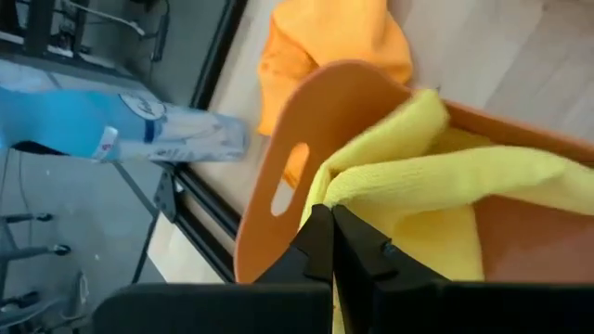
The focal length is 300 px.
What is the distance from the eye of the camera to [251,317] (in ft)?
0.116

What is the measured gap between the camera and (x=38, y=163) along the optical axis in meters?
3.253

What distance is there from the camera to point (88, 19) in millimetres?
2504

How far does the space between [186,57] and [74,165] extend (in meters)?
1.849

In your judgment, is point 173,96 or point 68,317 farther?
point 68,317

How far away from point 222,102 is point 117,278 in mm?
2555

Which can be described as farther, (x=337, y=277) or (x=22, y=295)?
(x=22, y=295)

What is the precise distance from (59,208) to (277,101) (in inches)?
142.17

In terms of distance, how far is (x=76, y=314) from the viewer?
276.8 centimetres

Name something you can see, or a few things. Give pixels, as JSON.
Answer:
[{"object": "yellow towel", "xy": [345, 189]}]

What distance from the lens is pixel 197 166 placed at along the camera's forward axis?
1.421 feet

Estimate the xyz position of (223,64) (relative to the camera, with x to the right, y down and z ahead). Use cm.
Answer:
(-10.2, -14.1, 40.0)

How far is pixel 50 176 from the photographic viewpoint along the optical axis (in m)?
3.116

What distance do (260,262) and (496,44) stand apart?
249 millimetres

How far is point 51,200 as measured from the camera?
309.7 centimetres

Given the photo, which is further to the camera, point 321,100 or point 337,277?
point 321,100

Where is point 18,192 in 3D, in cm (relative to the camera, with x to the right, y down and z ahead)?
(-329.8, 26.1, 348.8)

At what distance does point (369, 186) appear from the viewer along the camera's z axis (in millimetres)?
118
